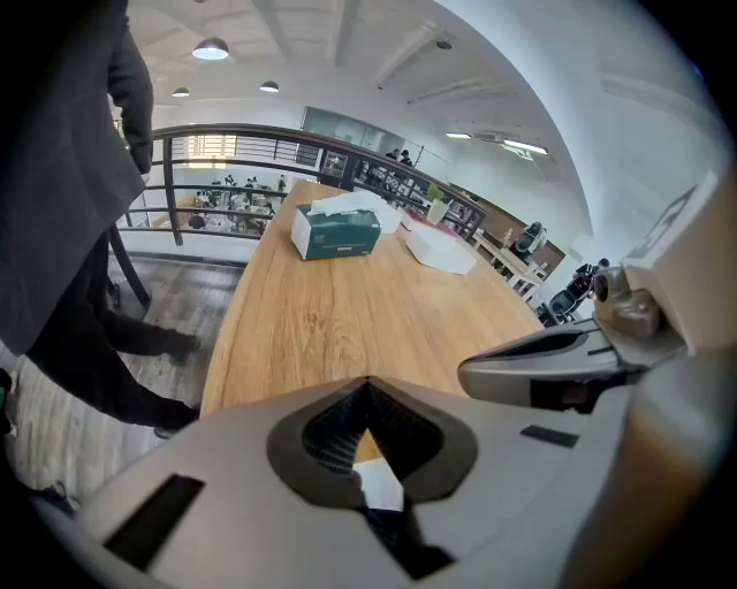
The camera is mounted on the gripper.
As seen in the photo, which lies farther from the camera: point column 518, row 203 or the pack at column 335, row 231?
Looking at point column 518, row 203 and the pack at column 335, row 231, the one further back is point column 518, row 203.
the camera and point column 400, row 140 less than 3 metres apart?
no
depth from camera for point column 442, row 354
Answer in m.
The range from the camera to point column 442, row 354 is 0.26 metres.
